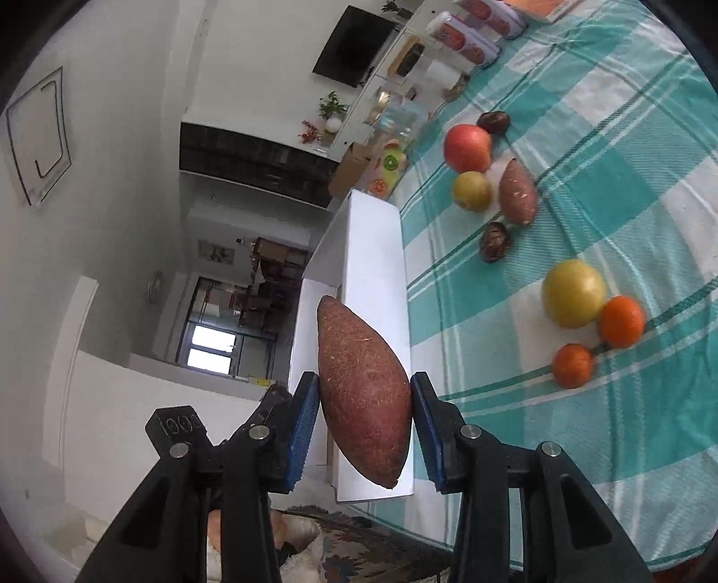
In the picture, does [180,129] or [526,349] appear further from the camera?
[180,129]

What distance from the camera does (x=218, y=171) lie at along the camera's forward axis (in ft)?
9.413

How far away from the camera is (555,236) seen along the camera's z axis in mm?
200

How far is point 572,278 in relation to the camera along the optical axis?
0.146m

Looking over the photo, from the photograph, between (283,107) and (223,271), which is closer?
(283,107)

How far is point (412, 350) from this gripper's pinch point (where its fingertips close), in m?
0.254

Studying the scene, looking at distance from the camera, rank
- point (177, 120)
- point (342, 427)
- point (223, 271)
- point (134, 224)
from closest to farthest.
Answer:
point (342, 427) → point (177, 120) → point (134, 224) → point (223, 271)

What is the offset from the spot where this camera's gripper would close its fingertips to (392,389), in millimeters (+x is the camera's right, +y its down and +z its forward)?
(11, -4, -21)

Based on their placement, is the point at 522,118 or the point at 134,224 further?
the point at 134,224

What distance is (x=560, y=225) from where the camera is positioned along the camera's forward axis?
19.6 centimetres

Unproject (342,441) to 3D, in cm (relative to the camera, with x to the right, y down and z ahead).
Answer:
(-0.9, 5.5, 10.6)

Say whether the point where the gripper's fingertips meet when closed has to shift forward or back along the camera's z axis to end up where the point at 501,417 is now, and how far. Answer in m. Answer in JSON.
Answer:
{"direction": "forward", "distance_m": 0.087}

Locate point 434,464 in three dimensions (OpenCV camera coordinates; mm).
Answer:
(21, 47, 72)

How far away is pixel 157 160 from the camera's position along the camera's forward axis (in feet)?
7.646

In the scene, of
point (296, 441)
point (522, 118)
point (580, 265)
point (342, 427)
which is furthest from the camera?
point (522, 118)

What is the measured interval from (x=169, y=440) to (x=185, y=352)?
17.912 feet

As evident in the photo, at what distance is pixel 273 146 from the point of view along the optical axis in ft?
8.768

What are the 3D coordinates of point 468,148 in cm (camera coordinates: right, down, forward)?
(11.8, -18.2, 25.9)

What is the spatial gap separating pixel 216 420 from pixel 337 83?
326.1 centimetres

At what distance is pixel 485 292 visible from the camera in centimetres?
27.5

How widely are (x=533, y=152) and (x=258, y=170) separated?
11.389 ft

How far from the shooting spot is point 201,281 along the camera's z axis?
5.117 meters

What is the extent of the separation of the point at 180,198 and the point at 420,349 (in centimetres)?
457.0

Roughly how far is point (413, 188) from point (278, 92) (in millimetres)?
2832

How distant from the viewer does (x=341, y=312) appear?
0.138 metres

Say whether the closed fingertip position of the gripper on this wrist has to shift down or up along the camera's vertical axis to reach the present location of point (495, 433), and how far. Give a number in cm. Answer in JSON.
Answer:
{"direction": "down", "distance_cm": 7.9}

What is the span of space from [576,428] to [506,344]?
0.107 m
